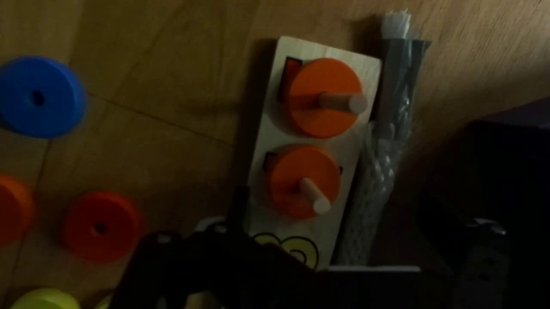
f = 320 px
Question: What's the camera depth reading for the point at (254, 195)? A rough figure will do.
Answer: 0.17 m

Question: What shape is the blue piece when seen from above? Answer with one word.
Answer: Round

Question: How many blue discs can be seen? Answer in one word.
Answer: One

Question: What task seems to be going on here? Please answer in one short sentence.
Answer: Colored rings are being sorted onto the pegs of a wooden board.

